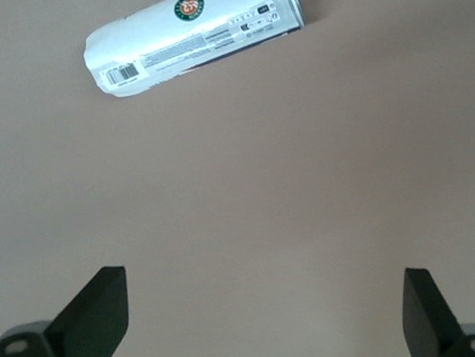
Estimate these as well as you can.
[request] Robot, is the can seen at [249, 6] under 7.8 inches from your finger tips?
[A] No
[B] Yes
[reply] [A]
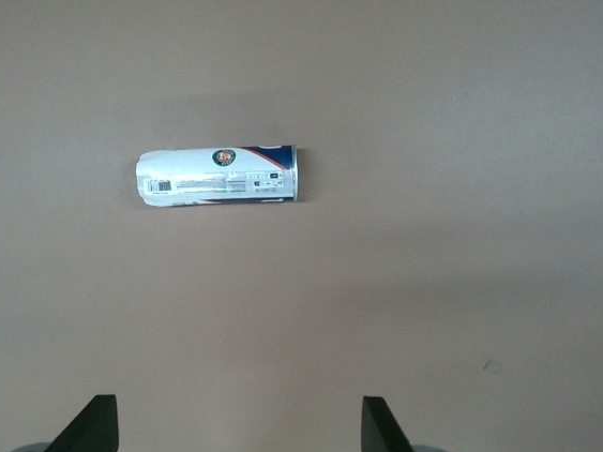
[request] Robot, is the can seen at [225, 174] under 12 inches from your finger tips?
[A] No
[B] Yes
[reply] [A]
